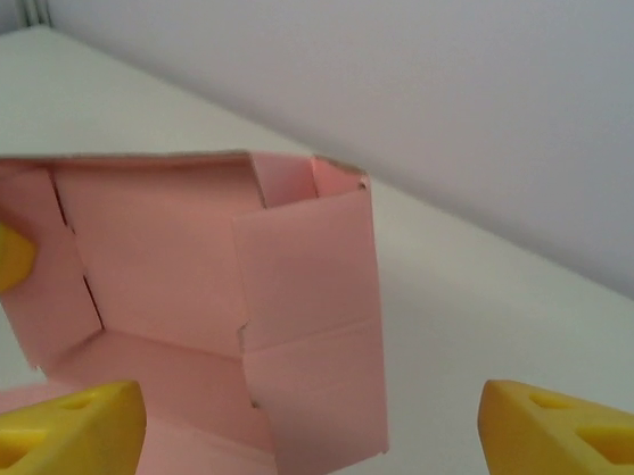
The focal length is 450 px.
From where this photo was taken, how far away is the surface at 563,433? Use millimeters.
69 mm
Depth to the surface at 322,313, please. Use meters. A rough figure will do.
0.13 m
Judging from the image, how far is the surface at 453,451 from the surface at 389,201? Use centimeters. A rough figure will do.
30 cm
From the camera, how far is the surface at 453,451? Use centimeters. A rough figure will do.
35 cm
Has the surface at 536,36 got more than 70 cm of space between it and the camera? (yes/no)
no
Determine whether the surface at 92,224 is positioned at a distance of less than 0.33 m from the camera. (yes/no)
yes
